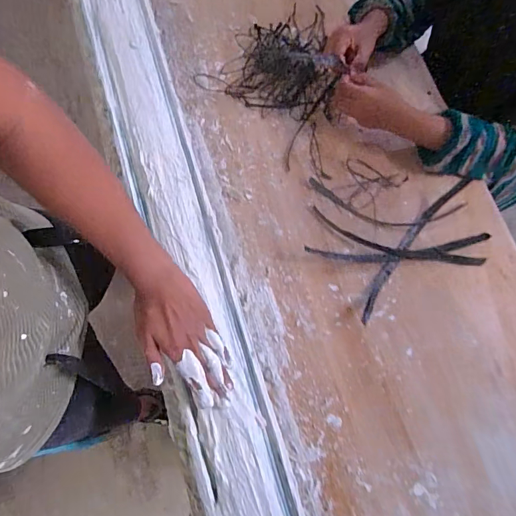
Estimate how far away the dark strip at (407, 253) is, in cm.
63.9
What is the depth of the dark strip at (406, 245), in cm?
63.5
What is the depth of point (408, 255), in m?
0.613
